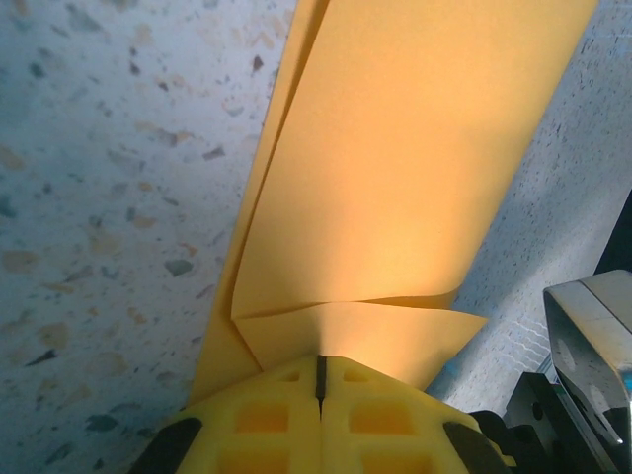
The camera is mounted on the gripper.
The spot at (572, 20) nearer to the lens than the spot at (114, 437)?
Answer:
no
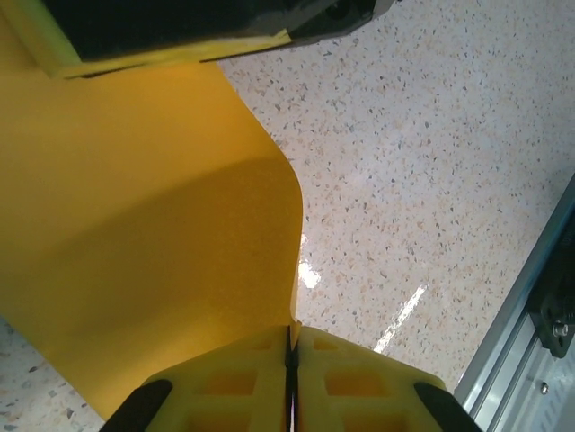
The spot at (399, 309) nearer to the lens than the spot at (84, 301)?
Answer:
no
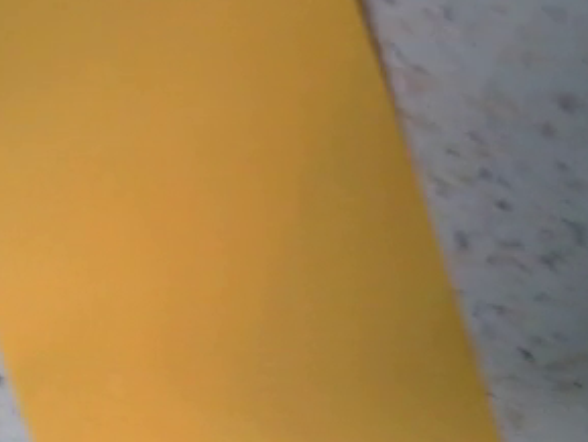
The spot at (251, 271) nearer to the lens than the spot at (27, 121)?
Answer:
yes
